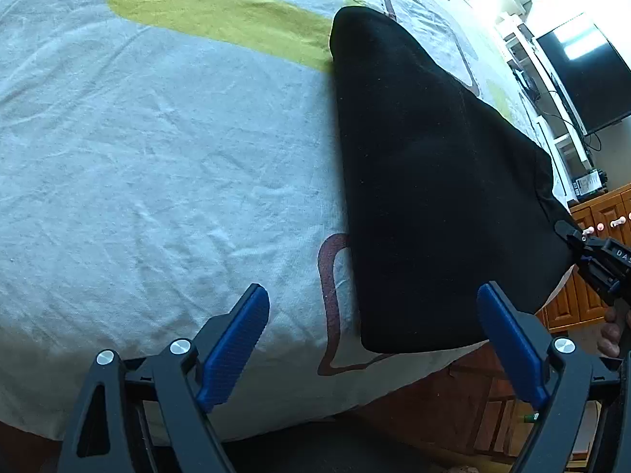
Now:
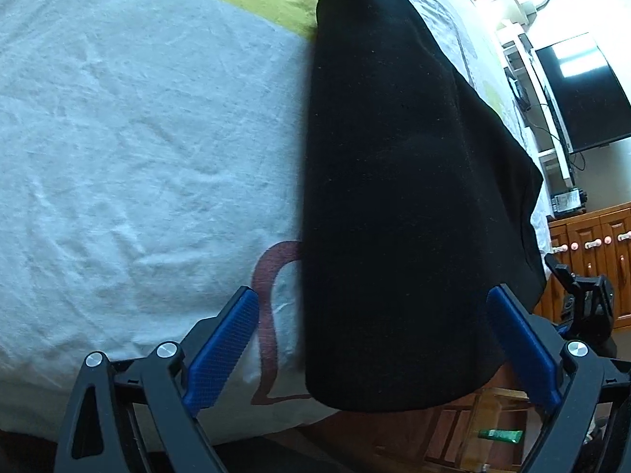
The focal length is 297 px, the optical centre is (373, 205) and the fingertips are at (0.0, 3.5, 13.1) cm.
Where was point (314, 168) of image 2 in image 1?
[349, 176]
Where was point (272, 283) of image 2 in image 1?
[333, 265]
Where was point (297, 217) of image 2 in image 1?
[343, 215]
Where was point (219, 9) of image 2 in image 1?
[254, 58]
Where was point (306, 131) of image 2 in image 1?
[340, 149]
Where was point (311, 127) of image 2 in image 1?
[343, 145]
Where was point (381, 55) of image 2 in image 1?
[386, 81]
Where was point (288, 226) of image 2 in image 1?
[337, 222]
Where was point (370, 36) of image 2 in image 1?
[375, 66]
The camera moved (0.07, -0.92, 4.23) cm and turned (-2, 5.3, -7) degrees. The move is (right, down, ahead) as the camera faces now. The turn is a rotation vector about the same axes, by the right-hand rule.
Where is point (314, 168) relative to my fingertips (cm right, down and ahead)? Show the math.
Match in image 1: (349, 176)
Lens distortion: too large to triangulate
Depth by eye ≈ 13.5 cm
Right of the camera = (x - centre x) · depth / focal length = (314 - 373) · 13.5 / 297 = -2.7 cm
Down from the camera = (y - centre y) · depth / focal length = (168 - 205) · 13.5 / 297 = -1.7 cm
Offset = (right, down, depth) - fingertips = (-2.7, -1.7, 13.5) - (0.0, 3.5, 13.1) = (-2.7, -5.2, 0.4) cm
Would the fingertips close on that exact spot? no
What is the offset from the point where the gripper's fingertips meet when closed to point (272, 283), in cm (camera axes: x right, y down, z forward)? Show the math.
Match in image 1: (333, 265)
Lens distortion: too large to triangulate
Depth by eye ≈ 11.7 cm
Right of the camera ≈ -4.2 cm
Down from the camera ≈ 3.3 cm
Offset = (right, down, depth) - fingertips = (-4.2, 3.3, 11.7) - (0.0, 3.5, 13.1) = (-4.2, -0.2, -1.4) cm
Would the fingertips close on that exact spot? maybe
